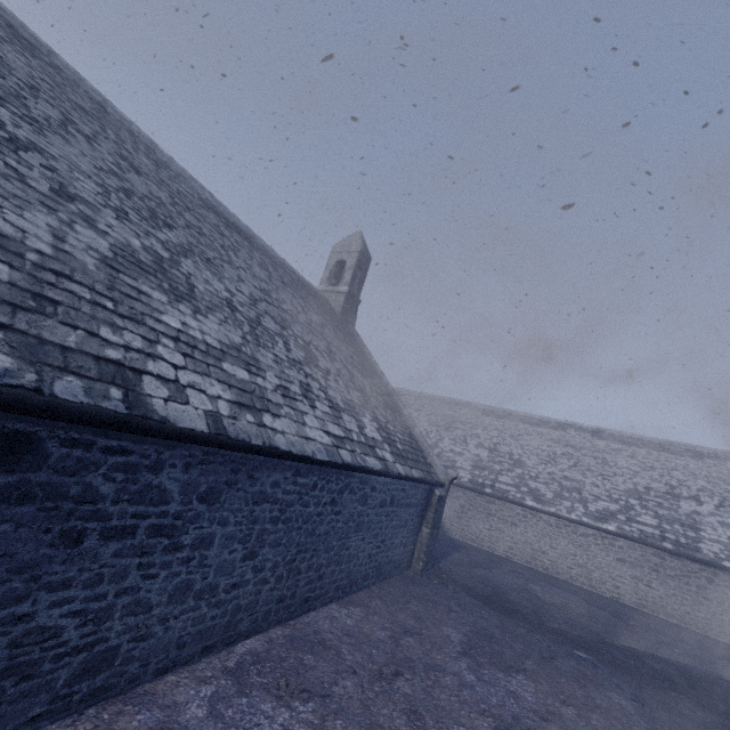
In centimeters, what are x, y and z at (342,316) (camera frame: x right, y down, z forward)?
(-99, -216, 1625)

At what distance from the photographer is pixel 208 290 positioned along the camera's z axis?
6590 mm

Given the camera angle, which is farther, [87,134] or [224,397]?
[87,134]

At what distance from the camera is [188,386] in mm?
4480

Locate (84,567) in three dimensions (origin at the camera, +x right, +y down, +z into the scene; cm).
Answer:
(-266, 192, 346)

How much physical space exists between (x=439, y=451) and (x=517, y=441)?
5.25 metres

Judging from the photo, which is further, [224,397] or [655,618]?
[655,618]

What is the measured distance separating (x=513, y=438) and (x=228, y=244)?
21.9 metres

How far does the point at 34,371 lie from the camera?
294cm

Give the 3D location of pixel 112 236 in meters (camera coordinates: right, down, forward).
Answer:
(-3.50, -1.78, 5.06)

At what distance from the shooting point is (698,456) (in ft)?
70.6

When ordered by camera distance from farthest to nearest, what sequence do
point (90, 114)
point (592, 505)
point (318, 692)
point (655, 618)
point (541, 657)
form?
point (592, 505) > point (655, 618) > point (541, 657) > point (90, 114) > point (318, 692)

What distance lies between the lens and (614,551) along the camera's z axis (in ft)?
56.6

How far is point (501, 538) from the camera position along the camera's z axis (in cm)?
1942

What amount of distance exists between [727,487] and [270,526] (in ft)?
81.6

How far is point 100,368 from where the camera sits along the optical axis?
138 inches

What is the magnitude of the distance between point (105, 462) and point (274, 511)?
9.19 ft

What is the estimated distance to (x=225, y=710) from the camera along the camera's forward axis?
13.6 feet

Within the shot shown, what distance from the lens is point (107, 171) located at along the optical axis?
6.23m

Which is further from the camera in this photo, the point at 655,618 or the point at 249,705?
the point at 655,618

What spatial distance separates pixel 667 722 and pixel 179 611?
9158mm

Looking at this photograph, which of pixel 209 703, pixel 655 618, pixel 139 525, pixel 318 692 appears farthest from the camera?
pixel 655 618

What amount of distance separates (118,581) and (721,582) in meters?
22.2
